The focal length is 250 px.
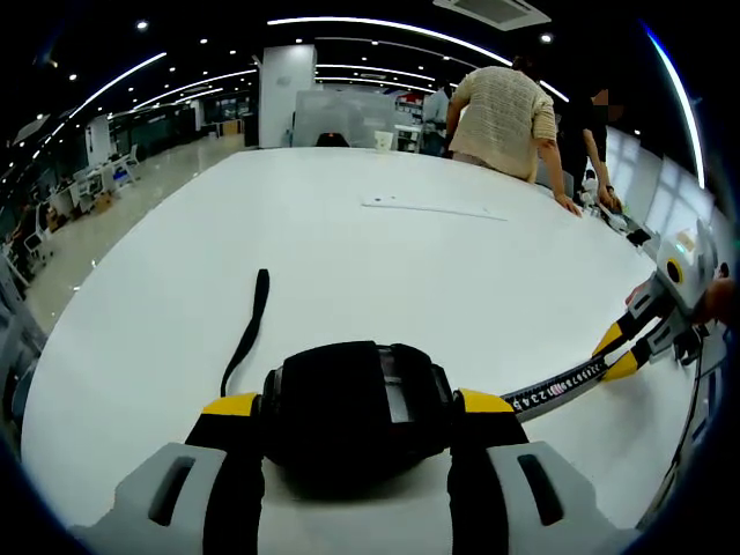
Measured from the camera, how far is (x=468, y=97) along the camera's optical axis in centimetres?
87.9

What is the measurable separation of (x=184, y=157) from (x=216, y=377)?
530.1cm

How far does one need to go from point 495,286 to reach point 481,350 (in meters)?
0.108

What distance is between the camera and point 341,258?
279 mm

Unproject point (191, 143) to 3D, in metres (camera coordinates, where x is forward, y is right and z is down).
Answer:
(3.712, -3.807, -3.028)

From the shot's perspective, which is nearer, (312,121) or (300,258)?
(300,258)

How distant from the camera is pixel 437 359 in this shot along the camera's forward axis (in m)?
0.185

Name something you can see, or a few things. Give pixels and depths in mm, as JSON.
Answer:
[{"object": "tape measure", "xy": [354, 380], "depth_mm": 79}]

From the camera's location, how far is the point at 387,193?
0.465 metres

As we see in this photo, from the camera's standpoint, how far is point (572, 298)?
0.870 ft

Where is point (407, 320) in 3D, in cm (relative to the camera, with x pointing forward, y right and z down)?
(21.5, 3.8, 3.5)

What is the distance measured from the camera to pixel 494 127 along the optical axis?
841 mm

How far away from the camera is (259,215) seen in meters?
0.351

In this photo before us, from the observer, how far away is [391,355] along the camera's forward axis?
0.090 metres

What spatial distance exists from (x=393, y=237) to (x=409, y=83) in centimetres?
637.7

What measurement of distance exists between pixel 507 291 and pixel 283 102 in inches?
207.66

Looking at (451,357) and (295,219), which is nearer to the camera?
(451,357)

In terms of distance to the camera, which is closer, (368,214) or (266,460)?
(266,460)
